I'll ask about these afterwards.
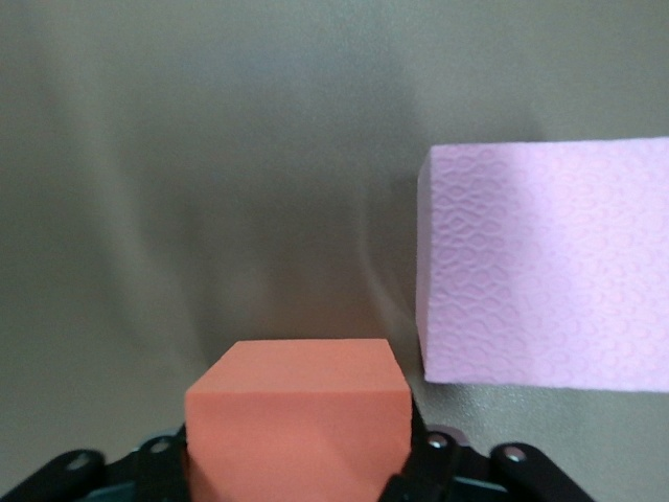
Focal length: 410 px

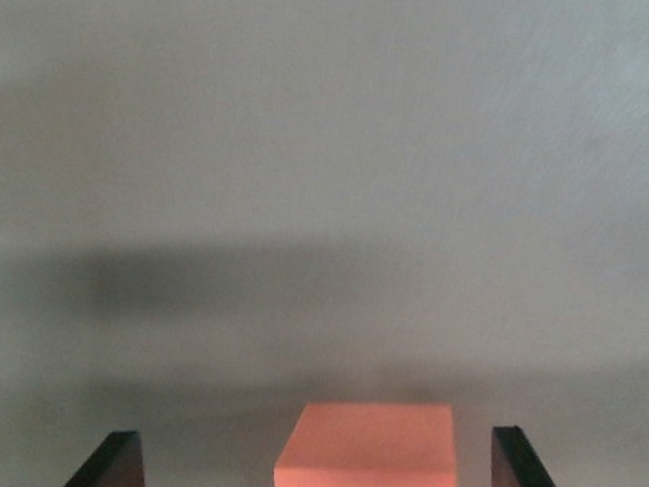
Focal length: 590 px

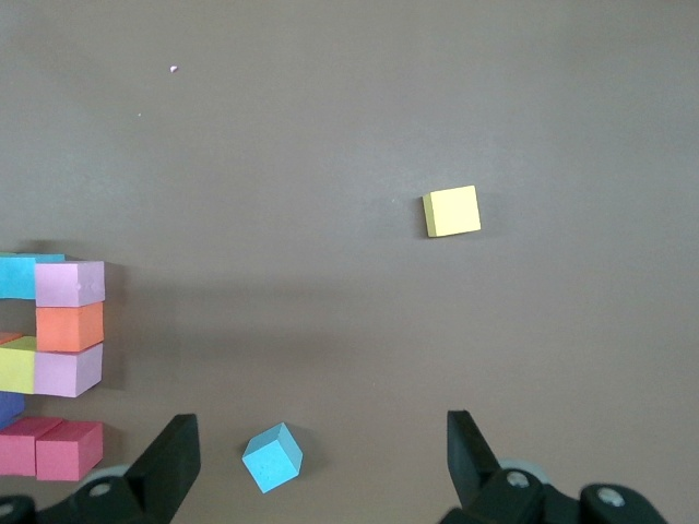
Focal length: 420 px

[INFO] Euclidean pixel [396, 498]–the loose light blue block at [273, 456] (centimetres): 21
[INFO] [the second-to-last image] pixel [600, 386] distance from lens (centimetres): 24
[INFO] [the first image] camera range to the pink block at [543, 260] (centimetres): 9
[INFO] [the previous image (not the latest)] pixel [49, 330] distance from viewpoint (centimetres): 28
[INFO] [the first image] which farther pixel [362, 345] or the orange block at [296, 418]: pixel [362, 345]
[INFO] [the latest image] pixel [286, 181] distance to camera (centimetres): 61
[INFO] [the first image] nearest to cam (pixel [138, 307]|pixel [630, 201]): pixel [630, 201]
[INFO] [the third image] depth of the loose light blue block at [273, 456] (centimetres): 59
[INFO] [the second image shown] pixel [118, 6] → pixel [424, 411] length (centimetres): 21
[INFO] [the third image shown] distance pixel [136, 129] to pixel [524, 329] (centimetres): 64
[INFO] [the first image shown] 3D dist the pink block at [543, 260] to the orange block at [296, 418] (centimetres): 7
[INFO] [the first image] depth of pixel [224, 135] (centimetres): 16
